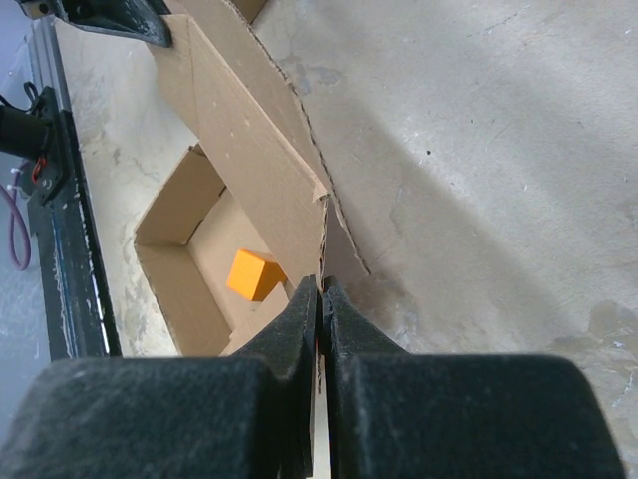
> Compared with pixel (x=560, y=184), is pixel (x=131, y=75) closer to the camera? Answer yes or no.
no
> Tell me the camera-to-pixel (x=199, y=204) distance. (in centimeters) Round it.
33 cm
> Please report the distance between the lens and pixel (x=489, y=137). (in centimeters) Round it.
22 cm
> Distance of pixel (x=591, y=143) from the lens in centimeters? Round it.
19 cm
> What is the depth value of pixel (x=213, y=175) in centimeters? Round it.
32 cm
